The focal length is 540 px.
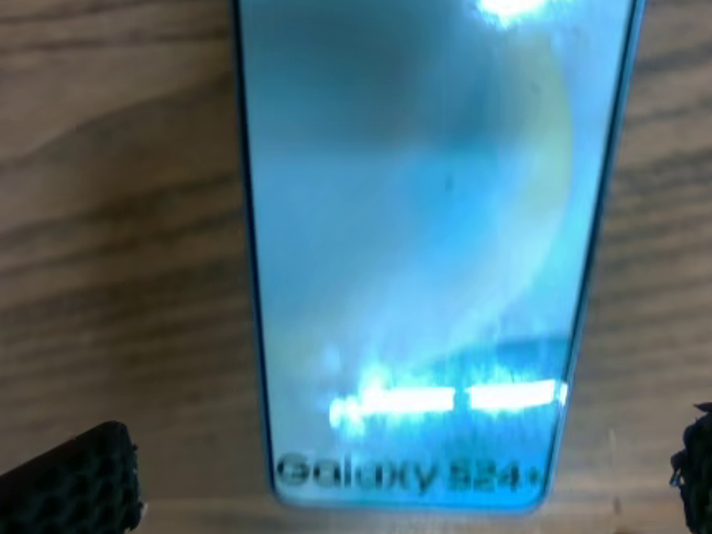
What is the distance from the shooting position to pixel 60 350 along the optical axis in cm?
14.2

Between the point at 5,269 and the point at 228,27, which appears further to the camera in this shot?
the point at 5,269

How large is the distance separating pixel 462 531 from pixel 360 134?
0.124 m

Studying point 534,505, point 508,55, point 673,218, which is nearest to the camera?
point 508,55

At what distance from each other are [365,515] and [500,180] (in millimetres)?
109

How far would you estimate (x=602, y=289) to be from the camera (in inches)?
4.94

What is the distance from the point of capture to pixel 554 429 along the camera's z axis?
5.12 inches

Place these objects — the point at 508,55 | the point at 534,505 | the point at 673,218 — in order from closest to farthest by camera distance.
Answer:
1. the point at 508,55
2. the point at 673,218
3. the point at 534,505

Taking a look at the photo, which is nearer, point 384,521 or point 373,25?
point 373,25

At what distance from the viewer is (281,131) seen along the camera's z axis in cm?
10.6

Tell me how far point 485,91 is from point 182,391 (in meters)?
0.107

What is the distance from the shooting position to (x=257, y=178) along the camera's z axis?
110 millimetres

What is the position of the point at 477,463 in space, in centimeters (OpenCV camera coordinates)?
(3.1, 5.1, 13.6)

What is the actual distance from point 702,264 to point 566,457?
0.064 meters

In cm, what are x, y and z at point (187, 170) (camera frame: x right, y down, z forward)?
(-3.7, -2.1, 12.1)

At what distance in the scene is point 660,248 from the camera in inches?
4.74

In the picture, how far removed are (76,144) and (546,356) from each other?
0.378 ft

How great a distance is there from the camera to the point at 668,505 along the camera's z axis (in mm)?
151

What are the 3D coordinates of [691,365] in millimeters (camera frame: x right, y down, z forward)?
(87, 25, 132)

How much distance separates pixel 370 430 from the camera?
134 mm

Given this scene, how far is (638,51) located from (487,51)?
0.112 ft

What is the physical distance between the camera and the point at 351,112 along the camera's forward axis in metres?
0.103
